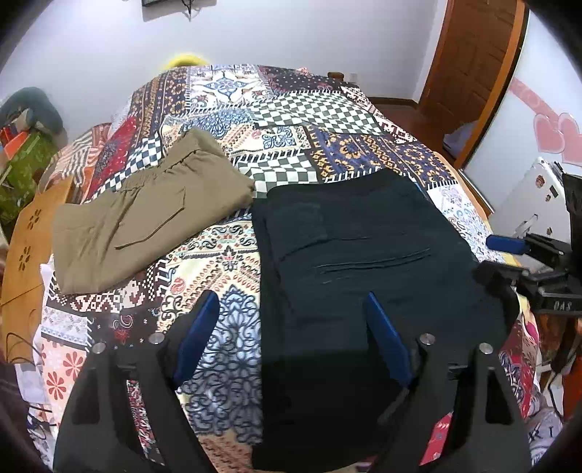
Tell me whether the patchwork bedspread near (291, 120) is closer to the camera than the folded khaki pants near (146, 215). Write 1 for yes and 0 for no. 0
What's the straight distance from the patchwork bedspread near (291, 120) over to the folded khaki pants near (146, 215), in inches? 10.5 inches.
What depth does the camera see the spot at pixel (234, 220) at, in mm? 231 millimetres.
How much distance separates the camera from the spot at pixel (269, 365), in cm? 13.3 centimetres.
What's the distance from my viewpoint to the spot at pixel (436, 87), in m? 1.441 metres.
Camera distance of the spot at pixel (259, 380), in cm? 13.2 centimetres.
